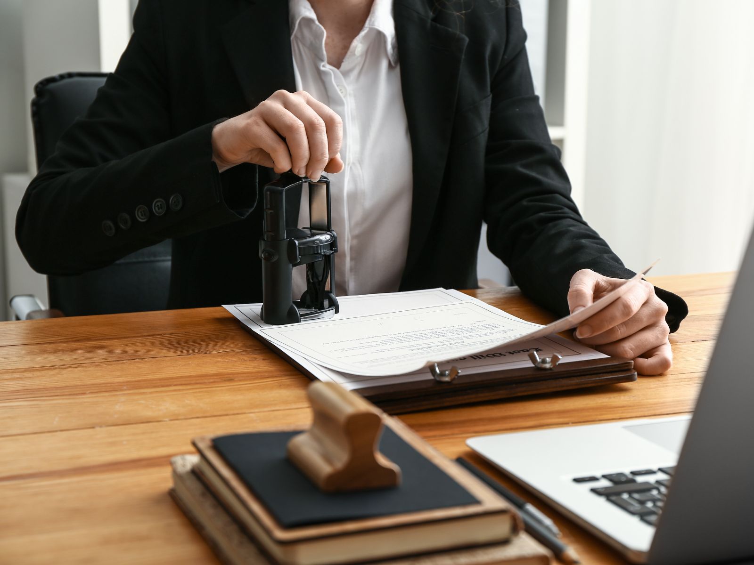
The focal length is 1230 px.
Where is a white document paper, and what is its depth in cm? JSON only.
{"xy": [409, 331], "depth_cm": 89.8}
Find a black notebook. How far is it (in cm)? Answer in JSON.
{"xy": [335, 506], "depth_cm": 55.6}
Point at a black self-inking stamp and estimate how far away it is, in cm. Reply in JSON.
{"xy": [297, 254], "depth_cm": 91.4}
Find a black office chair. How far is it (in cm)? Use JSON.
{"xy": [127, 271], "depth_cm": 137.8}
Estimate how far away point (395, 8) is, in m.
1.242
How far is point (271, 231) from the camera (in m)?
0.908
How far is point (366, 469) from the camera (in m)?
0.568
